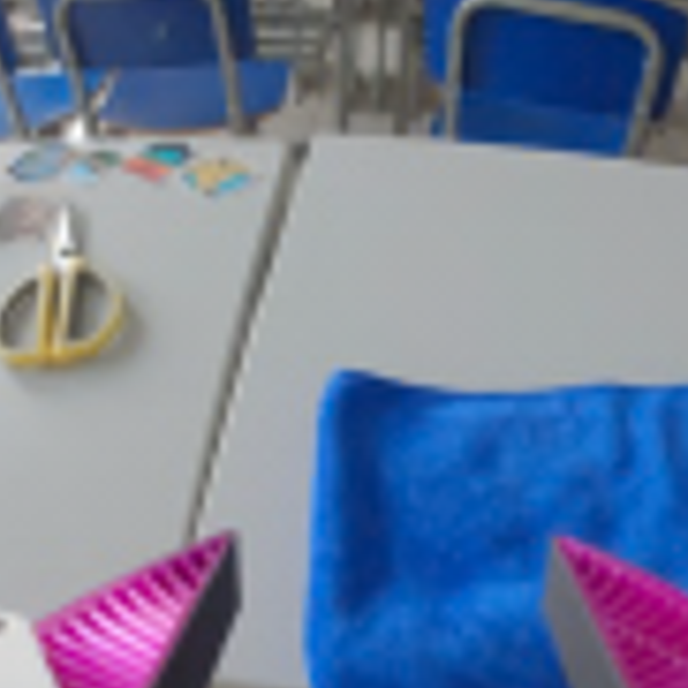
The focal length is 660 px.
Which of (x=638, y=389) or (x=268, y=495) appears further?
(x=638, y=389)

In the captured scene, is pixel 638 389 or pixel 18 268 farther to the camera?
pixel 18 268

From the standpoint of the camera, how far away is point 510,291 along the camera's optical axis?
37.2cm

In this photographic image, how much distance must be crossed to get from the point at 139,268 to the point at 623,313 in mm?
290

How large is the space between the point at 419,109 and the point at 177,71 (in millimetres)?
528

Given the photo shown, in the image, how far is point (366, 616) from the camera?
0.23 metres

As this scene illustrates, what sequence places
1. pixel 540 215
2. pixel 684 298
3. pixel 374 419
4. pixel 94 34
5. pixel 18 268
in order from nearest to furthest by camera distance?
pixel 374 419, pixel 684 298, pixel 18 268, pixel 540 215, pixel 94 34

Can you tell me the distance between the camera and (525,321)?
13.95 inches

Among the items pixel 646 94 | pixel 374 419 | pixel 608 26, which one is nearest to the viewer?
pixel 374 419

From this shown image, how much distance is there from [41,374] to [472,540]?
235 millimetres

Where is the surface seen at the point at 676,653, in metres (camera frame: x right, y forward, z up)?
(0.056, 0.095, -0.055)

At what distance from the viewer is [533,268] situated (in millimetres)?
385

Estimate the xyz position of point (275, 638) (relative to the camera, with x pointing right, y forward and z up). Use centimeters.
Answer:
(-2.8, 23.6, -11.3)

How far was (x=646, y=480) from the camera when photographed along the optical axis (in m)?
0.27

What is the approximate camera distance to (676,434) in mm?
285

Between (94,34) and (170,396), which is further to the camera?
(94,34)

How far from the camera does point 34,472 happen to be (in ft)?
0.94

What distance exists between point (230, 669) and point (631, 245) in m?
0.34

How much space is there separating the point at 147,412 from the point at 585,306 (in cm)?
24.6

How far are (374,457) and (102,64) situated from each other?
102.9cm

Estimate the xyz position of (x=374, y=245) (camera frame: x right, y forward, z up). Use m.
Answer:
(0.018, 0.401, 0.060)

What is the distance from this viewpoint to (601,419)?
293 mm

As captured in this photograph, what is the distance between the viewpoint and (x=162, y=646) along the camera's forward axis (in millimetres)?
103
